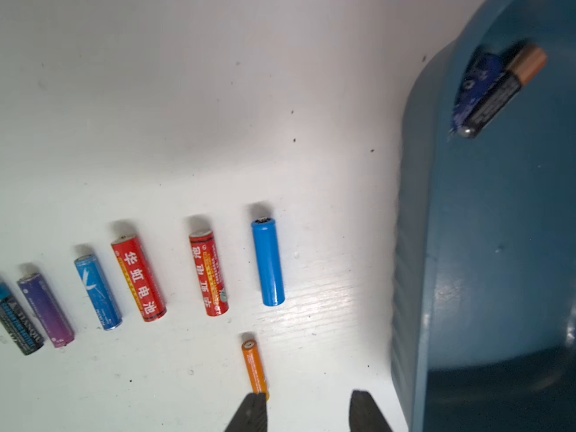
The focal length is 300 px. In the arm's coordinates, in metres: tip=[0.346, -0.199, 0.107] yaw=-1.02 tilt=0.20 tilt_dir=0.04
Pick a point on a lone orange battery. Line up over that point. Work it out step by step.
Lone orange battery: at (254, 366)
Where the gripper would land: (297, 277)
Gap right in the picture ≈ -0.030 m
Gap up in the picture ≈ -0.054 m
Picture right, in the arm's axes = (cos(yaw), sin(yaw)) = (cos(-1.02), sin(-1.02)) = (0.523, -0.852)
Picture up, in the arm's axes = (-sin(yaw), cos(yaw)) = (0.852, 0.523)
Move = gap right · picture right + gap up · picture up = -0.030 · (0.523, -0.852) + (-0.054) · (0.852, 0.523) = (-0.062, -0.003) m
New position = tip + move = (0.346, -0.199) + (-0.062, -0.003) = (0.284, -0.202) m
Length of the move = √((-0.062)² + (-0.003)²) = 0.062 m
Lined up before moving (within 0.02 m)? 0.062 ≥ 0.02, so no
